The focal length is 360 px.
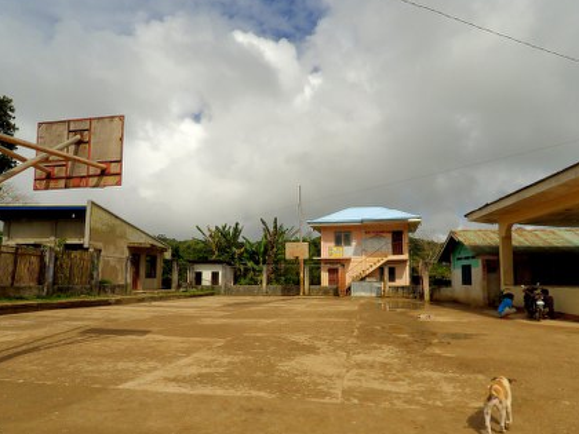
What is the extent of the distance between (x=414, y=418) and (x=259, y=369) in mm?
2521

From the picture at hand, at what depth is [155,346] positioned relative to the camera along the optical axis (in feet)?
22.6

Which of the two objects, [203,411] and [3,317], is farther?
[3,317]

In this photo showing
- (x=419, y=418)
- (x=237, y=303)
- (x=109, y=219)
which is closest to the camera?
(x=419, y=418)

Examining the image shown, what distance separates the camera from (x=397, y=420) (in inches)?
128

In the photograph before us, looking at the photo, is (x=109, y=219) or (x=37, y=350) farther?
(x=109, y=219)

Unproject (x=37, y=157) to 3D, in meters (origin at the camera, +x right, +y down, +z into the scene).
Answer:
(-4.38, -0.99, 6.80)

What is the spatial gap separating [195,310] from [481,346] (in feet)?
37.2

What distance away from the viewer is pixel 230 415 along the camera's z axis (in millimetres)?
3469

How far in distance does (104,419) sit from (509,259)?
16451 mm

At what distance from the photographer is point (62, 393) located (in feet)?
13.8

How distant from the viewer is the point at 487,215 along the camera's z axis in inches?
600

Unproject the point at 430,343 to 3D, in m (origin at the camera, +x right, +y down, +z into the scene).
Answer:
(2.94, 2.65, 7.02)

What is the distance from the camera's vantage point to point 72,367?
17.7 ft

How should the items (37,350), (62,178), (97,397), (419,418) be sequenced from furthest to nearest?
(62,178) > (37,350) > (97,397) > (419,418)

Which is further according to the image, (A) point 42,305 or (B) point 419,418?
(A) point 42,305

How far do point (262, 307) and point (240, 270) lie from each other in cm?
1575

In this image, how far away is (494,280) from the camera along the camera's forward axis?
1722cm

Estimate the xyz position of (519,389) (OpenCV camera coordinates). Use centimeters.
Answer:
(290, 218, 414)

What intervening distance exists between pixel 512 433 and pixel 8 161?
3954 cm

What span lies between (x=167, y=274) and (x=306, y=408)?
102 feet

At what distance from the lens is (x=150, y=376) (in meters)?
4.84

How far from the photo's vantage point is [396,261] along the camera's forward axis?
26904 millimetres
